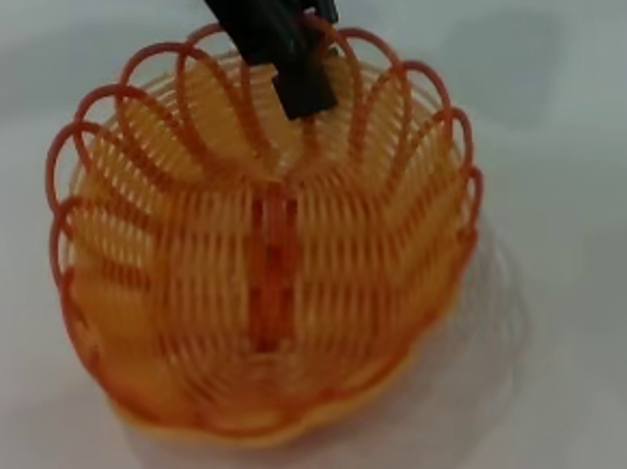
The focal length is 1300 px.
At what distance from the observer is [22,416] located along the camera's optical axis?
0.420 m

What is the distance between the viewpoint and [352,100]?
0.474m

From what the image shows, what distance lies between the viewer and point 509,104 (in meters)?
0.557

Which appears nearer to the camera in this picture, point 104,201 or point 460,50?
point 104,201

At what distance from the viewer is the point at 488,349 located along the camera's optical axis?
438mm

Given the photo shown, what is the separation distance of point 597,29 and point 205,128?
222 mm

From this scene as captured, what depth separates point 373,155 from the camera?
0.470 meters

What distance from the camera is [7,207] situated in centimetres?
50.6

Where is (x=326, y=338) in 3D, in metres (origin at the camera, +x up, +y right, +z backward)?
(-0.033, 0.004, -0.415)

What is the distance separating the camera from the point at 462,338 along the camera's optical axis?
0.442 meters

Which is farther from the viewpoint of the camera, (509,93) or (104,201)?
(509,93)

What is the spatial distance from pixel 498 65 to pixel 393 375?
227mm

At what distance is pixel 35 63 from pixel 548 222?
247 millimetres

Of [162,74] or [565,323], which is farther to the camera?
[162,74]

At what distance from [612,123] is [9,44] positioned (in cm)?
27.6

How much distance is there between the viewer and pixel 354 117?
0.471 metres

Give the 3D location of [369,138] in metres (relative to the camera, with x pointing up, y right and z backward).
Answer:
(0.035, 0.020, -0.473)

